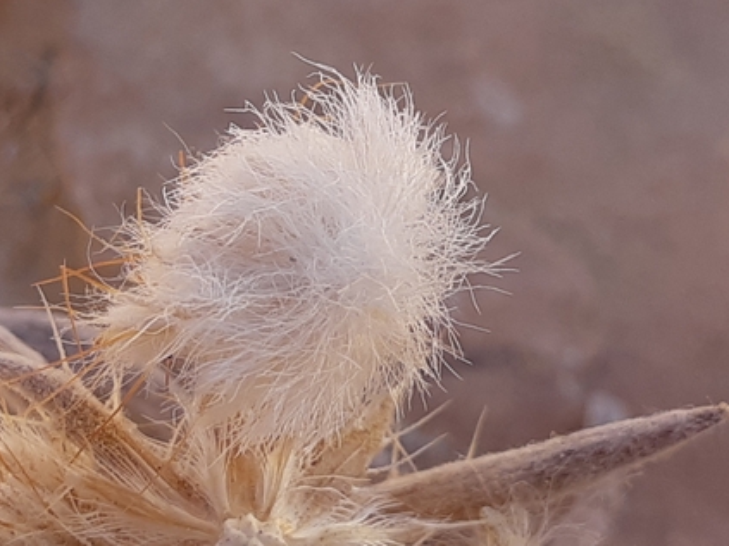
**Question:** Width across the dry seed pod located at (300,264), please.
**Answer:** Best guess: 1.0 cm.

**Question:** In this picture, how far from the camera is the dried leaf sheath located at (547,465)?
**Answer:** Maybe 4.5 cm.

